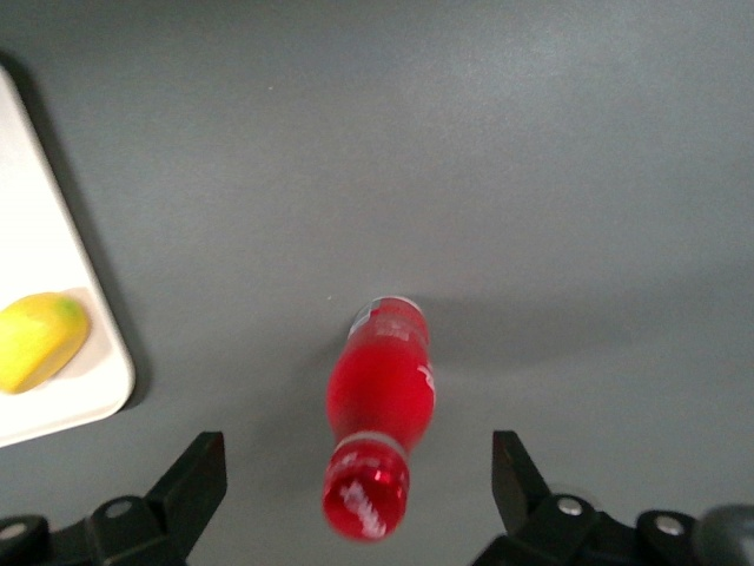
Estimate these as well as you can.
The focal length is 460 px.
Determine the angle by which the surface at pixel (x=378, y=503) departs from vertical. 79 degrees.
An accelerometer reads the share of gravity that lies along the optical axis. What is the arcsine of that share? 80 degrees.
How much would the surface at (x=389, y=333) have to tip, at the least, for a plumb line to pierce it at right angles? 89 degrees.
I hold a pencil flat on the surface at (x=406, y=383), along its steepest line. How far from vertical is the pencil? 25 degrees.
